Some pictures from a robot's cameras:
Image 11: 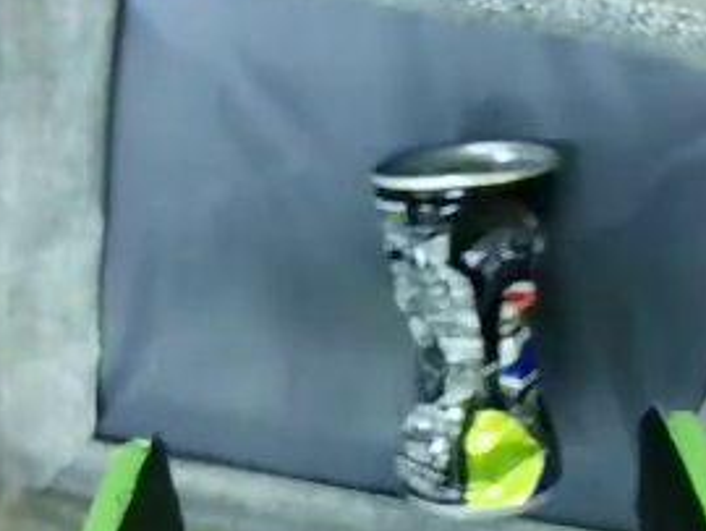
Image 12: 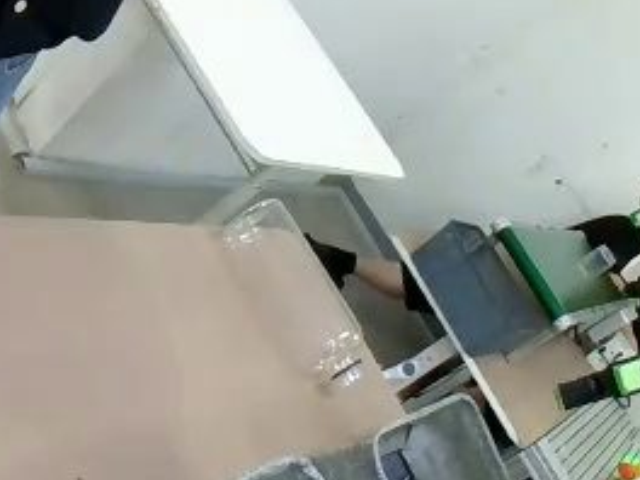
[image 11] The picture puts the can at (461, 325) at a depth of 10.1 inches.
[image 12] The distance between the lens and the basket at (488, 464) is 40.1 inches.
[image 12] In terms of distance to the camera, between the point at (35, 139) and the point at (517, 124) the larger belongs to the point at (517, 124).
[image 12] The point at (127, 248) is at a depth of 34.8 inches.
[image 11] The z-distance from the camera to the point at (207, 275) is 11.9 inches.
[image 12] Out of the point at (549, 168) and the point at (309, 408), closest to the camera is the point at (309, 408).
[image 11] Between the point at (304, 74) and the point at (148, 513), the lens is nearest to the point at (148, 513).
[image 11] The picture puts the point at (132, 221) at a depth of 11.7 inches.
